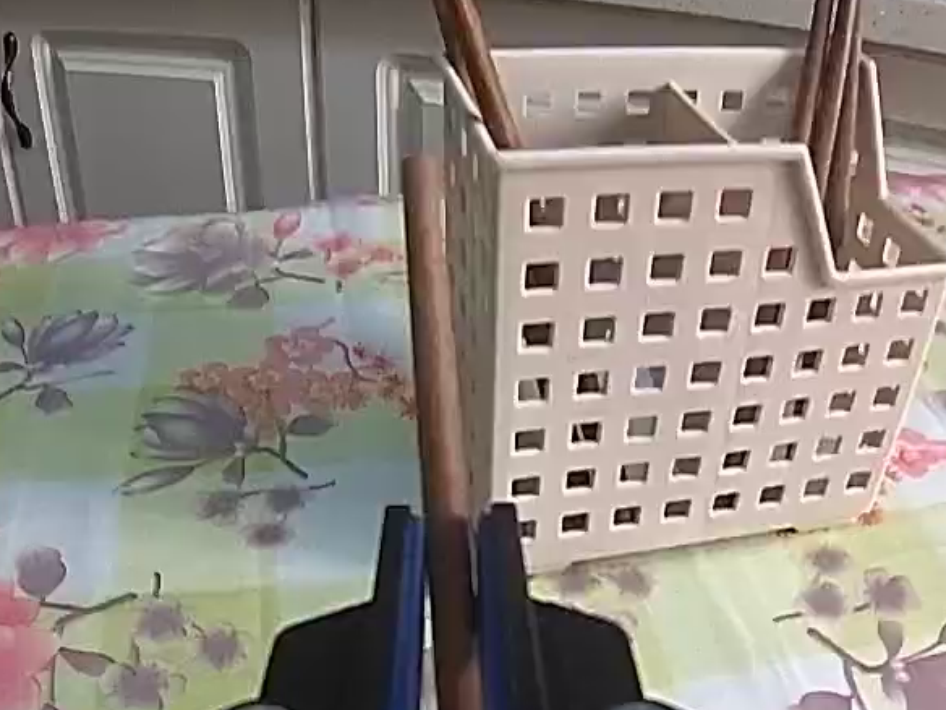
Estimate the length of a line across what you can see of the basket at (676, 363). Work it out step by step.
Physical size ≈ 16.0 cm
Opposite edges: (679, 51), (731, 536)
Apparent size = sqrt((731 - 679)^2 + (536 - 51)^2) = 488 px
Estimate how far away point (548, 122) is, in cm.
31.5
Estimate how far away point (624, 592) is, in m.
0.310
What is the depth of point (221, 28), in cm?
86.9
